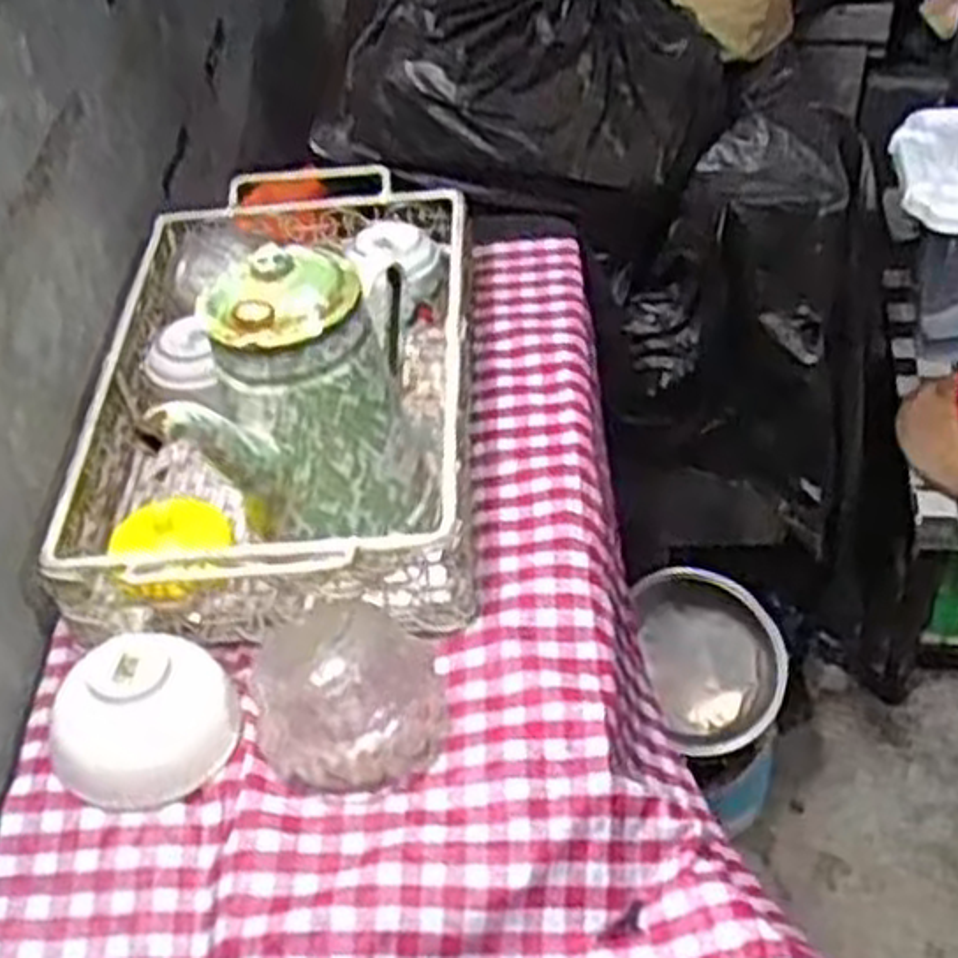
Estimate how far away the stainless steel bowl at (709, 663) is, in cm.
134.8
